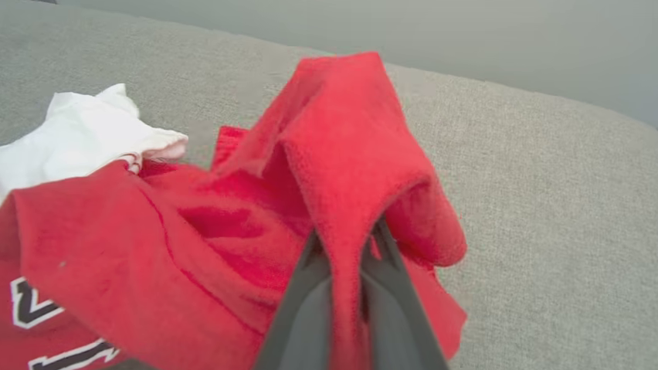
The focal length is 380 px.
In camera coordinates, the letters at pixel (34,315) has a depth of sixteen centimetres.
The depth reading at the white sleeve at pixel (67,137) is twenty-four centimetres.
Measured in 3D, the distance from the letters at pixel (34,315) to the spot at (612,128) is forty-six centimetres.
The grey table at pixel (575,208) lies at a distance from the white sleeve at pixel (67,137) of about thirty-six centimetres.
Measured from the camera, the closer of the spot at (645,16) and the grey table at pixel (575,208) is the grey table at pixel (575,208).
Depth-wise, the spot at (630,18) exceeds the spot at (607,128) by eight centimetres.
